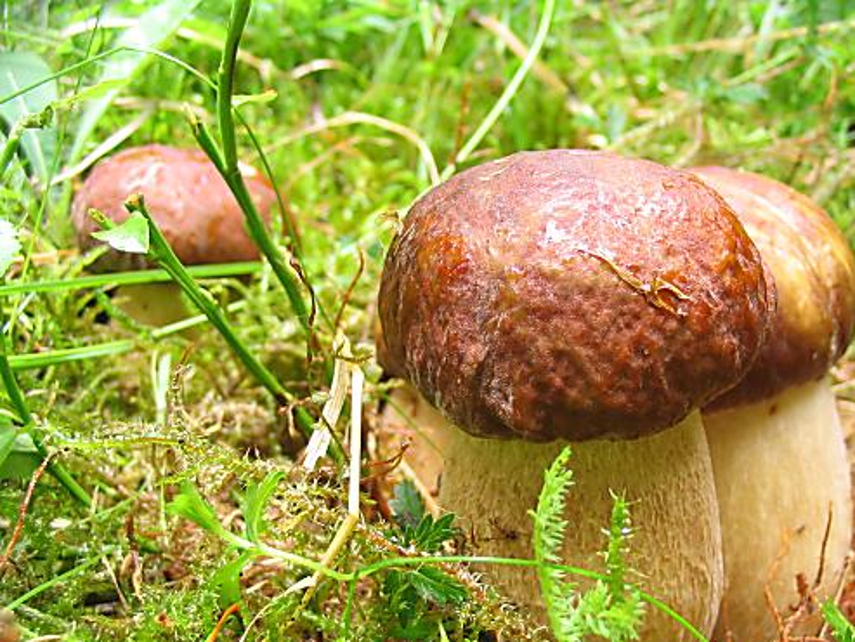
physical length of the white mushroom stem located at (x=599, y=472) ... 6 cm
